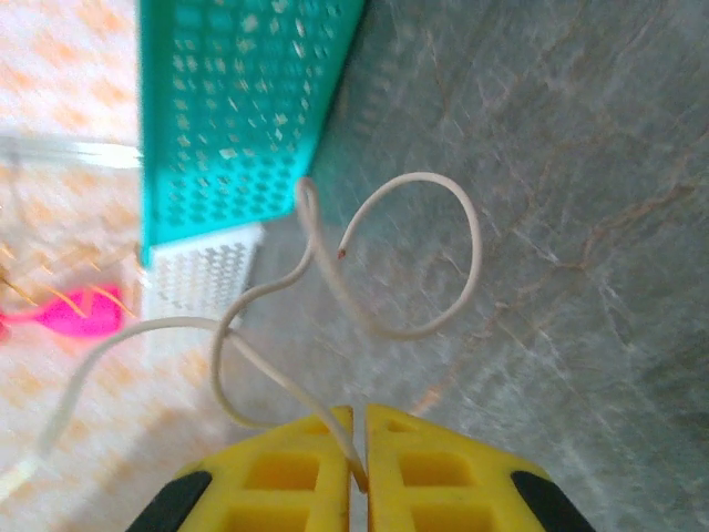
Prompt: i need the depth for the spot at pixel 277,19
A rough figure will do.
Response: Around 0.19 m.

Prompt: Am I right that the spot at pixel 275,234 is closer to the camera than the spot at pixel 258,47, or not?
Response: No.

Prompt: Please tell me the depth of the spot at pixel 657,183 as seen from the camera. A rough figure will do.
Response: Around 0.10 m.

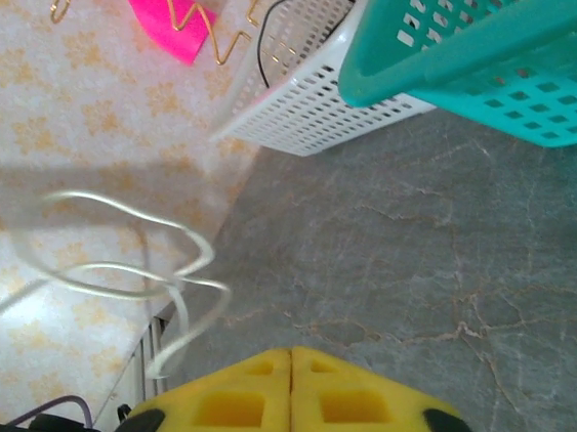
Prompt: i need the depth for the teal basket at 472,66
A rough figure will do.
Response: Around 0.12 m.

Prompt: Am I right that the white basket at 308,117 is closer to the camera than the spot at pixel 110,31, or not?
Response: Yes.

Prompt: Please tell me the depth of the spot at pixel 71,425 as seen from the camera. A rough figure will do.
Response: Around 0.34 m.

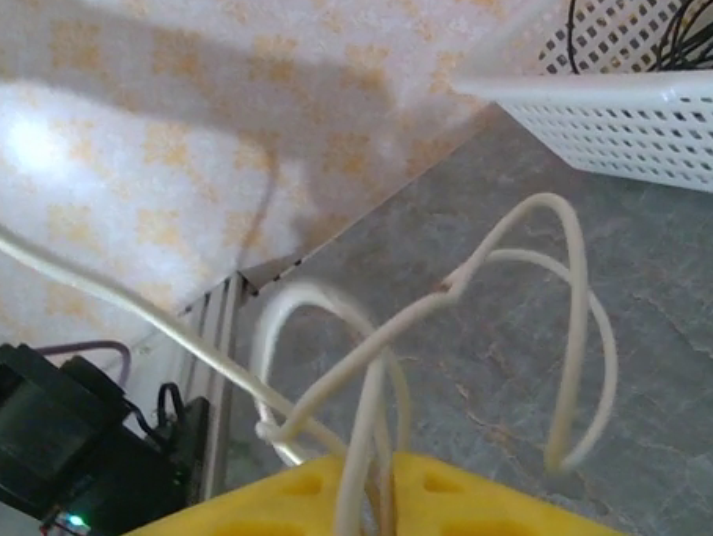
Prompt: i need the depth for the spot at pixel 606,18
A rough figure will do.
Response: Around 0.42 m.

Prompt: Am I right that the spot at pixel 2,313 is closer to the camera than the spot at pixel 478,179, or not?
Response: No.

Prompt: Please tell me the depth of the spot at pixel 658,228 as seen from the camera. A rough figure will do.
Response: Around 0.33 m.

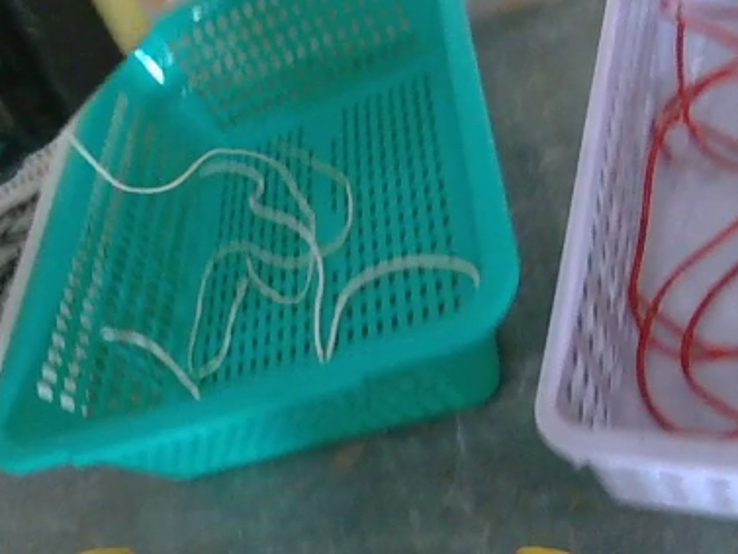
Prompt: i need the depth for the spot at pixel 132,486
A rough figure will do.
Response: Around 0.43 m.

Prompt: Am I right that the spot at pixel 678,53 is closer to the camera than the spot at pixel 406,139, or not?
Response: Yes.

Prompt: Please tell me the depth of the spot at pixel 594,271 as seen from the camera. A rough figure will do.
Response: Around 0.31 m.

